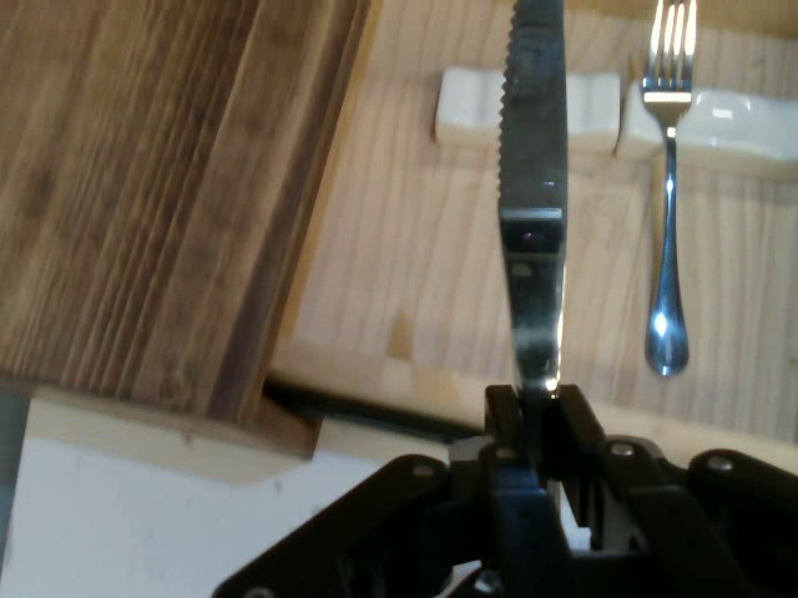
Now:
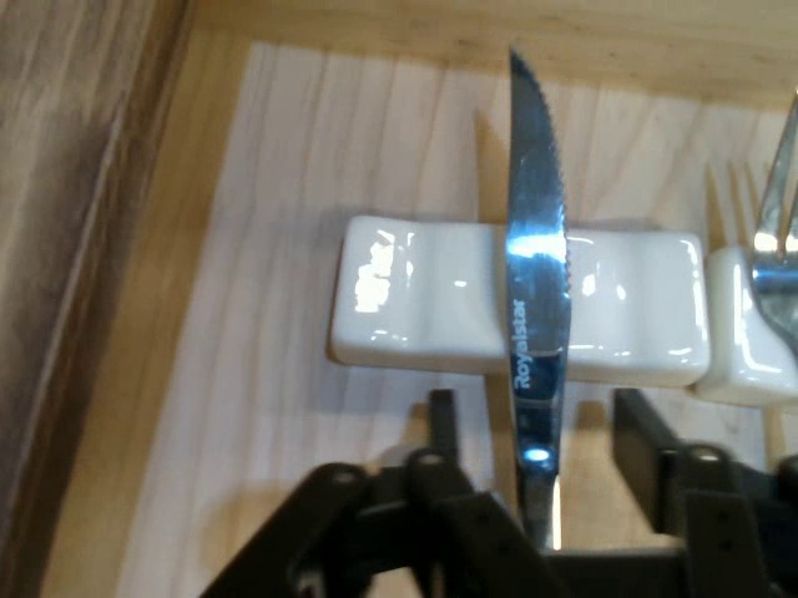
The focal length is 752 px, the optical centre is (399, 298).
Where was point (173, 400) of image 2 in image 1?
[353, 160]
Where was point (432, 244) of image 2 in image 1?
[486, 79]
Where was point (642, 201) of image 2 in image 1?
[596, 66]
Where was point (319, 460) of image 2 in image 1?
[426, 187]
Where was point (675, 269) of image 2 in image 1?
[606, 90]
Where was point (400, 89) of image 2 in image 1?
[472, 12]
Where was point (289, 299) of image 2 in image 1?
[412, 114]
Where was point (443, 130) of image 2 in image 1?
[493, 32]
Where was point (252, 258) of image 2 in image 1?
[393, 95]
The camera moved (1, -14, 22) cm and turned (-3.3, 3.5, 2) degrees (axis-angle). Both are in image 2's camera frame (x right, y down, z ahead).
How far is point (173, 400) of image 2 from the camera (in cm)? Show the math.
In image 1: (353, 160)
Lens distortion: small
Corrected for the turn = (353, 160) rotated by (3.3, -3.5, -2) degrees = (300, 116)
Disparity in y = 116 − 400 = -284 px
Pixels from centre = 116 − 298 = -182 px
Depth = (focal length × move down − pixels from centre × move ahead) / disparity = (752 × (-14) − (-182) × 22) / (-284) = (-10528 − (-4004)) / (-284) = -6524 / (-284) = 23.0 cm
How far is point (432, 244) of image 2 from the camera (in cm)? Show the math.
In image 1: (486, 79)
Lens distortion: small
Corrected for the turn = (486, 79) rotated by (3.3, -3.5, -2) degrees = (432, 30)
Disparity in y = 30 − 244 = -214 px
Pixels from centre = 30 − 298 = -268 px
Depth = (focal length × move down − pixels from centre × move ahead) / disparity = (752 × (-14) − (-268) × 22) / (-214) = (-10528 − (-5896)) / (-214) = -4632 / (-214) = 21.6 cm
